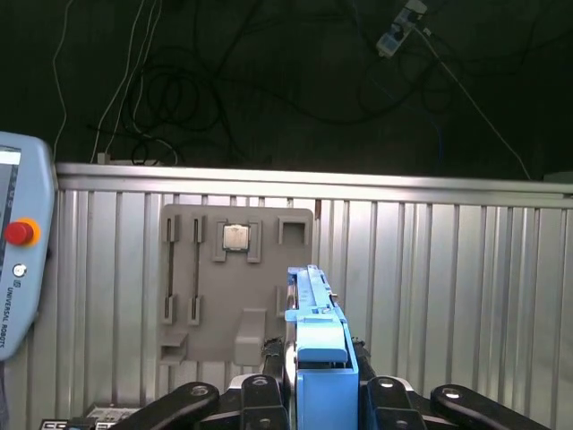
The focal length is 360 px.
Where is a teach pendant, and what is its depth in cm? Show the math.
Pixel: (18, 259)
Edges: (28, 136), (28, 330)
Size in the image = 330 - 136 = 194 px
Physical size ≈ 25.2 cm
Distance = focal length · physical size / size in the image = 360 · 25.2 / 194 = 46.8 cm
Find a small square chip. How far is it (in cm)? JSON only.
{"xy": [236, 236], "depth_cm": 47.9}
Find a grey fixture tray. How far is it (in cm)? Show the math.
Pixel: (235, 288)
Edges: (231, 362), (237, 207)
Size in the image = √((237 - 231)² + (362 - 207)²) = 155 px
Physical size ≈ 21.8 cm
Distance = focal length · physical size / size in the image = 360 · 21.8 / 155 = 50.6 cm
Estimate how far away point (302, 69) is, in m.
1.307
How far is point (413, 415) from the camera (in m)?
0.094
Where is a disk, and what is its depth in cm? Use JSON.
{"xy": [315, 327], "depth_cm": 13.3}
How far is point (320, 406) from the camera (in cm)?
12.0
